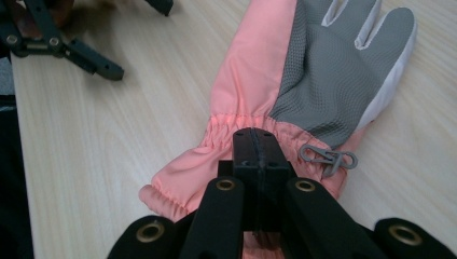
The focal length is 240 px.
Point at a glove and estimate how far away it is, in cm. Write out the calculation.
Pixel: (312, 69)
Opposite edges: (218, 73), (349, 150)
Span in the image = √((349 − 218)² + (150 − 73)²) = 152 px
Real span ≈ 9.5 cm
Distance from the camera = focal length × real span ÷ span in the image = 240 × 9.5 ÷ 152 = 15.0 cm
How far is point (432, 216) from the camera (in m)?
0.124
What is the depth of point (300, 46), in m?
0.159
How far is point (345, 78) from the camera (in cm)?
14.3
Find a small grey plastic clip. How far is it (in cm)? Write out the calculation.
Pixel: (332, 157)
Opposite edges: (325, 177), (329, 150)
Span in the image = √((329 − 325)² + (177 − 150)²) = 27 px
Real span ≈ 1.4 cm
Distance from the camera = focal length × real span ÷ span in the image = 240 × 1.4 ÷ 27 = 12.4 cm
